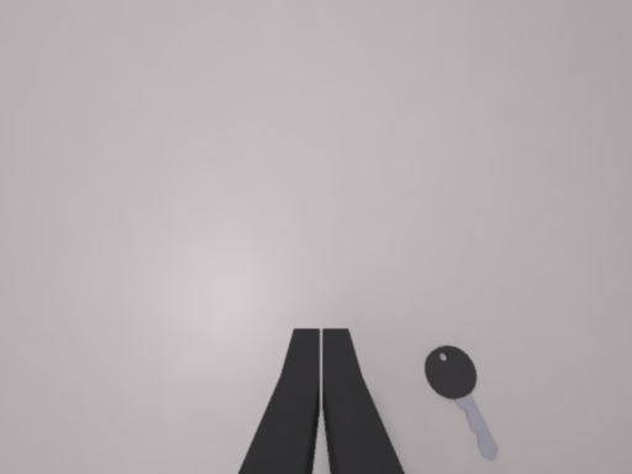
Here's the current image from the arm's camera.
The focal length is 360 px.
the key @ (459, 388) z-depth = 17.6cm
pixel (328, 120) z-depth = 26.0cm
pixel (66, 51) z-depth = 29.0cm
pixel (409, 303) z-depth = 19.8cm
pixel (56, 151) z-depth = 24.3cm
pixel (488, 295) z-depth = 20.1cm
